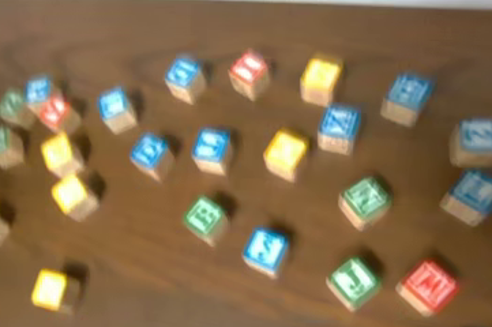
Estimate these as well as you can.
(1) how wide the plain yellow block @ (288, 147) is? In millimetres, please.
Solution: Roughly 33mm
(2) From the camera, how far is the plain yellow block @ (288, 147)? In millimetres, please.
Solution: Roughly 417mm
